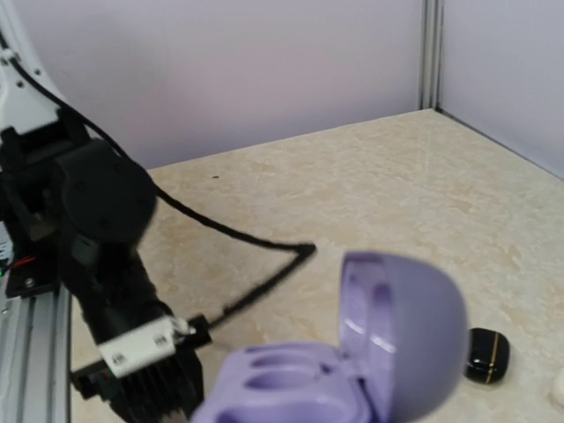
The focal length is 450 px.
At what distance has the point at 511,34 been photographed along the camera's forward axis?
26.84 inches

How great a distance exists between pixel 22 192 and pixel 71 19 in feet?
1.530

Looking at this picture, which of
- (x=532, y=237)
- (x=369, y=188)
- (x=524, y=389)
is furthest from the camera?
(x=369, y=188)

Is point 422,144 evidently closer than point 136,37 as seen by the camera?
No

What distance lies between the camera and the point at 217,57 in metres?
0.756

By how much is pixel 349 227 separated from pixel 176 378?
0.376 m

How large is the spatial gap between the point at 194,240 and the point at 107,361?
1.106 feet

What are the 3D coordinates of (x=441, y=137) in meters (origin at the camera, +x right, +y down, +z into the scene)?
(0.296, -0.135, 0.781)

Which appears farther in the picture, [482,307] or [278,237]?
[278,237]

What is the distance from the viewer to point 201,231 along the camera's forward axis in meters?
0.587

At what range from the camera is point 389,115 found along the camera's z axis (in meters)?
0.946

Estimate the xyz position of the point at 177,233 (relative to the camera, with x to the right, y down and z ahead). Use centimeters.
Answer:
(-13.2, 2.9, 58.7)

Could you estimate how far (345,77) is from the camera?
2.825 feet

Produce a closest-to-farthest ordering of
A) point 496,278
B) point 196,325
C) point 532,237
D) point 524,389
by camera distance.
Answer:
point 196,325 < point 524,389 < point 496,278 < point 532,237

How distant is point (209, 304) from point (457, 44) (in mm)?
699

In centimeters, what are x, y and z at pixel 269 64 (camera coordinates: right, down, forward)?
(-1.5, -26.7, 79.5)

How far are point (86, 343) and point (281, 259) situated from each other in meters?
0.235

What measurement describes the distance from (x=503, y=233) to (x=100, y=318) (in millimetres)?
472

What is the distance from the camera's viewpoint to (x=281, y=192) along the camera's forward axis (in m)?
0.657

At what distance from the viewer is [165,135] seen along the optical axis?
791 mm

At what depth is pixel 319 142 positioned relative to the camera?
796mm

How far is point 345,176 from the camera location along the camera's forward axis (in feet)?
2.240

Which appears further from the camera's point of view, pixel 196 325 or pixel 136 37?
pixel 136 37
